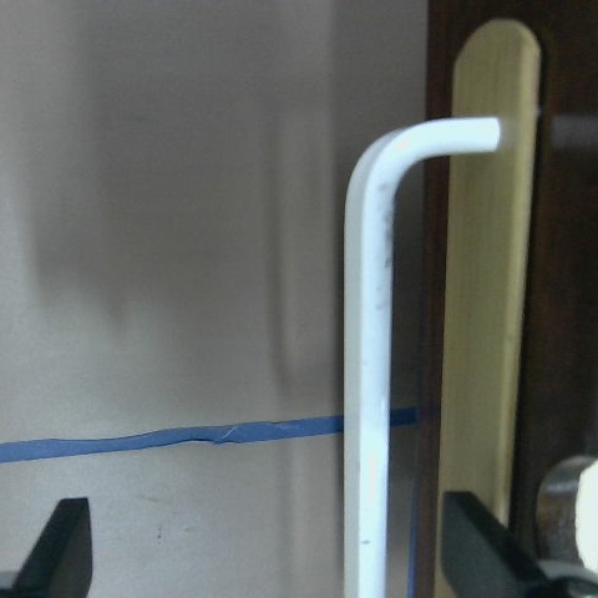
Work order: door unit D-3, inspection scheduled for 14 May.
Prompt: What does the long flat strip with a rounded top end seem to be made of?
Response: It seems to be made of light-coloured wood.

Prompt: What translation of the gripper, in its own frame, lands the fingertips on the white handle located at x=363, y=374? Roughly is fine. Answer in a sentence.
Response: Head 2 centimetres right, 4 centimetres up and 2 centimetres back.

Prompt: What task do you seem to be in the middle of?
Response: I seem to be reaching for a handle, perhaps to open a door or cabinet.

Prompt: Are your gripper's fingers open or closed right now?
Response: Open

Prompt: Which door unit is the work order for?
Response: Door unit D-3

